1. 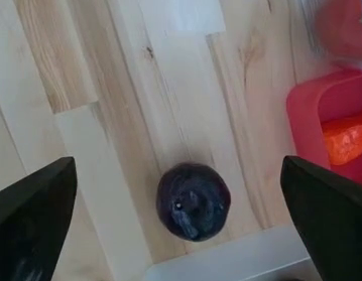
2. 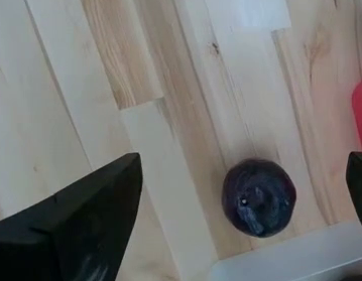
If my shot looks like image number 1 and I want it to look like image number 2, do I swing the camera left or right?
Left
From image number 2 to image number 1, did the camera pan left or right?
Right
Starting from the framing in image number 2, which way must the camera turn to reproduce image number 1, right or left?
Right
